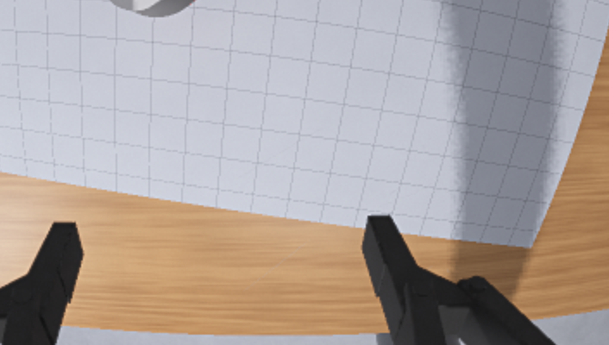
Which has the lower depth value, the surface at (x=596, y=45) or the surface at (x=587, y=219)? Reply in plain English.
The surface at (x=596, y=45) is the nearer one.
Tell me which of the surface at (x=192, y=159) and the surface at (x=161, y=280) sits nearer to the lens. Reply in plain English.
The surface at (x=192, y=159) is closest.
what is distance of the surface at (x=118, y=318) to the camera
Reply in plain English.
Close to 42.8cm.
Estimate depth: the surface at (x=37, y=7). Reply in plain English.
It's about 29.4cm away.
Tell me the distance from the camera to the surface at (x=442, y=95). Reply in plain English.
I'd estimate 32.6cm.
